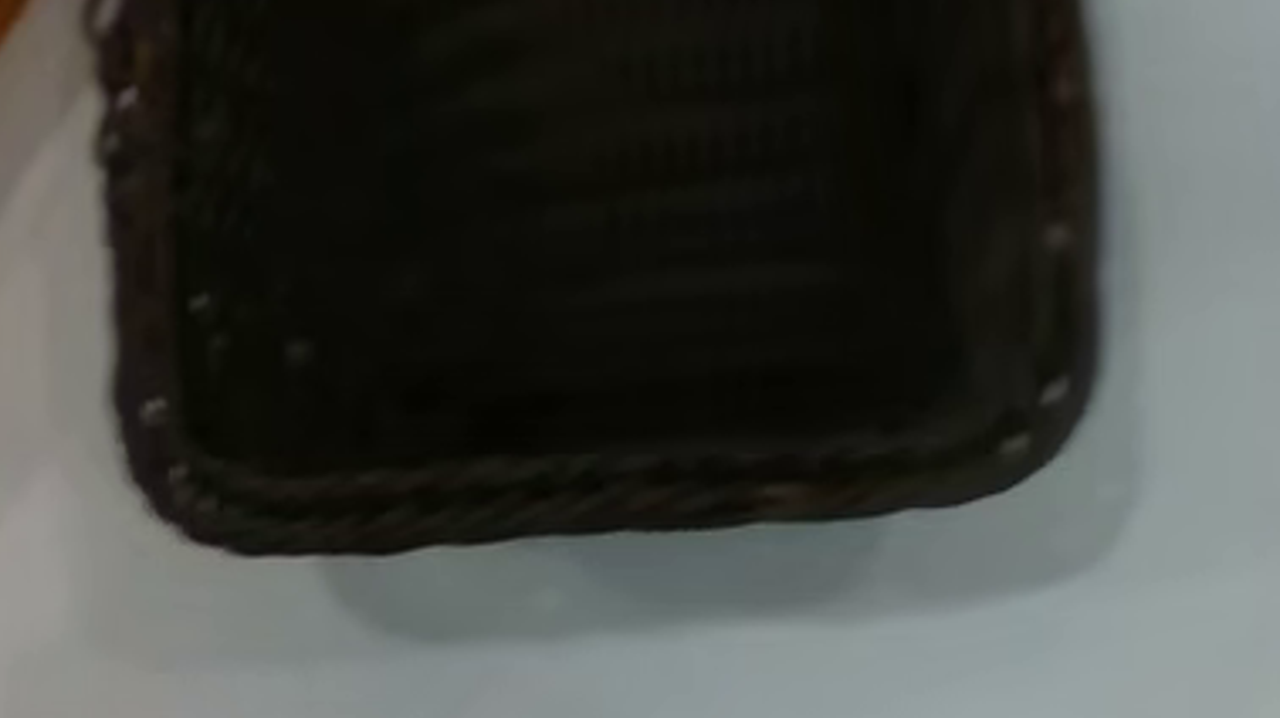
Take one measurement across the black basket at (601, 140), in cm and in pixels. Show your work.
Actual size: about 21.6 cm
Edges: (106, 74), (1085, 74)
Size in the image = 1085 - 106 = 979 px
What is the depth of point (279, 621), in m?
0.507
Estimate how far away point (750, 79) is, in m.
0.522
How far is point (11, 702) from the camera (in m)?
0.512
